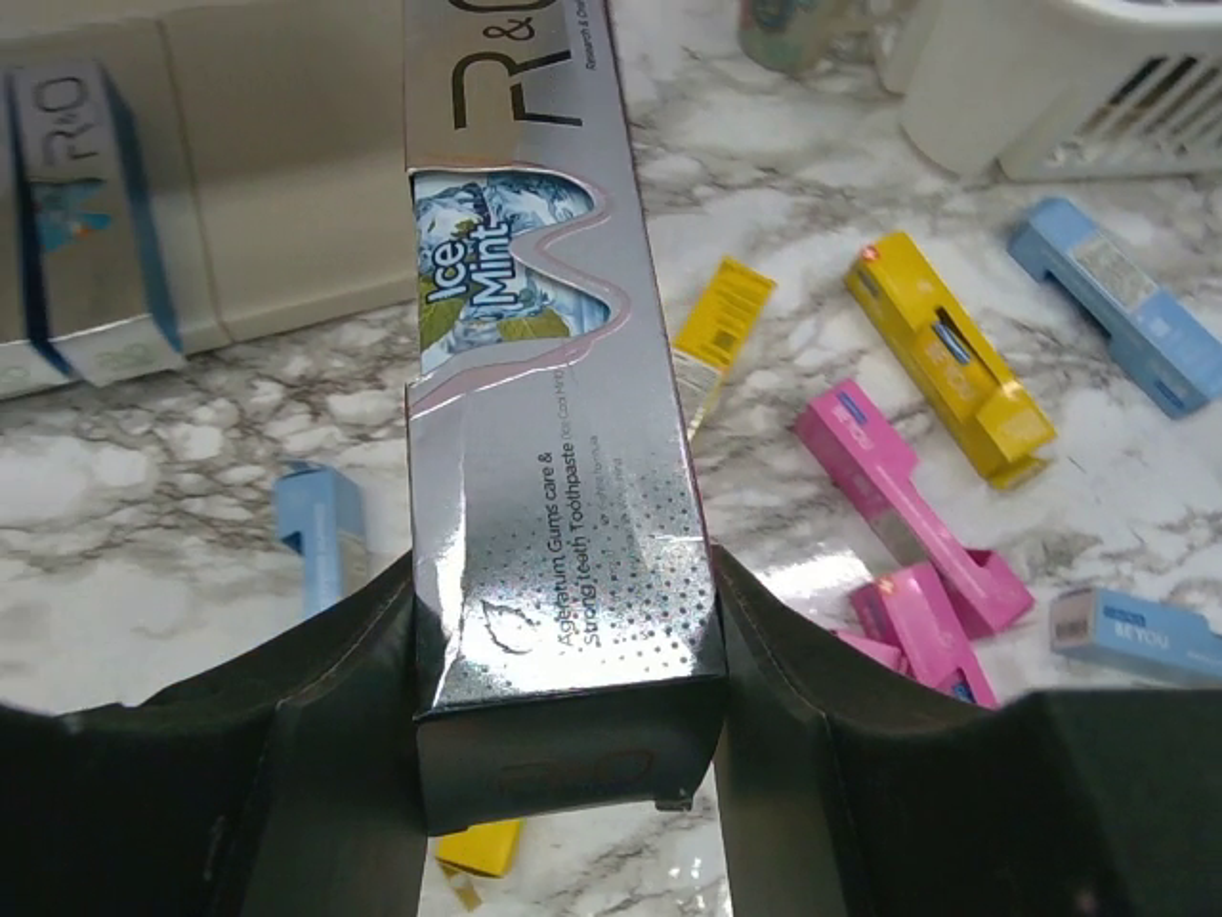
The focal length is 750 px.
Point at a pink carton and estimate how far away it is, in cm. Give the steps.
Location: (846, 430)
Edge pixels: (815, 398), (1005, 625)
Apparent span = √((1005 - 815)² + (625 - 398)²) = 296 px
Actual span ≈ 15.7 cm
Distance from the camera = focal length · actual span / apparent span = 750 · 15.7 / 296 = 39.8 cm
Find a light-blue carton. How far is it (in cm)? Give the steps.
Location: (319, 507)
Edge pixels: (284, 541), (365, 532)
Apparent span = √((365 - 284)² + (541 - 532)²) = 81 px
Actual span ≈ 4.1 cm
Distance from the camera = focal length · actual span / apparent span = 750 · 4.1 / 81 = 38.0 cm
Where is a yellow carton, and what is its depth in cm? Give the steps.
Location: (986, 409)
Edge pixels: (872, 246), (1031, 472)
Apparent span = √((1031 - 872)² + (472 - 246)²) = 276 px
Actual span ≈ 17.0 cm
Distance from the camera = focal length · actual span / apparent span = 750 · 17.0 / 276 = 46.2 cm
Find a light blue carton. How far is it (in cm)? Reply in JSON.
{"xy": [1110, 629], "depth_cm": 39.5}
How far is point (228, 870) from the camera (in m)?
0.06
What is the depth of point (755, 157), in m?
0.53
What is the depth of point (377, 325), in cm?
46.0
